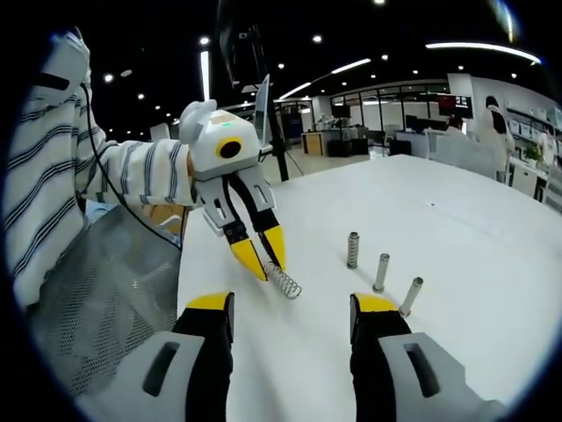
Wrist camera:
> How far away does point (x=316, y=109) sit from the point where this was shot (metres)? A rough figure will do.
5.38
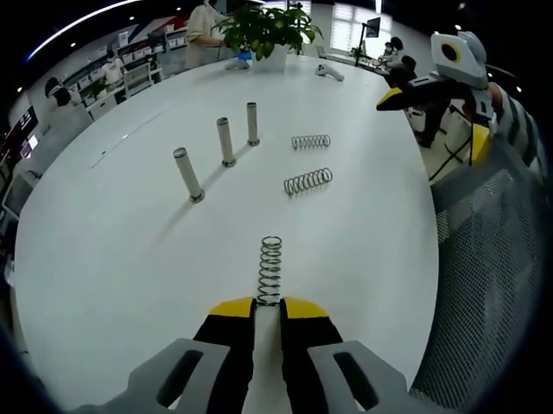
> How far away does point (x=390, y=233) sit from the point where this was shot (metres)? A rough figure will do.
0.15
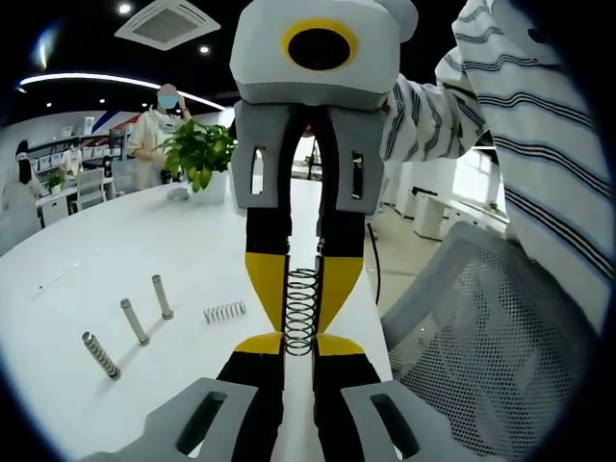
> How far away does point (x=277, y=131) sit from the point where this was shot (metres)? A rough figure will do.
0.09
